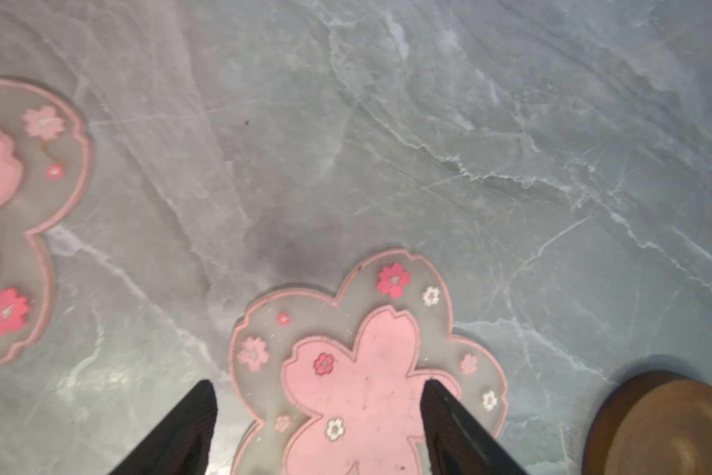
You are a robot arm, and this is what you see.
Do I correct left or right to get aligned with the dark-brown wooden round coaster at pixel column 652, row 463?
right
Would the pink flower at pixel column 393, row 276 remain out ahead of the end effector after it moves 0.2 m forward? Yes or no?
no
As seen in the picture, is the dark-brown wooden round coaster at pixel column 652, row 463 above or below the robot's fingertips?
below
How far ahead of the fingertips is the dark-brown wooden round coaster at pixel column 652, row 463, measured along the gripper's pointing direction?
2.8 cm
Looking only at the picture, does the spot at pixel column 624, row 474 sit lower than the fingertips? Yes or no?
yes
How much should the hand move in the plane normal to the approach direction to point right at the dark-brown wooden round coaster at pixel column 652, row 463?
right: 19.9 cm, then down: 10.1 cm
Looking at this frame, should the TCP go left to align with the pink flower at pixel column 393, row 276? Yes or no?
no
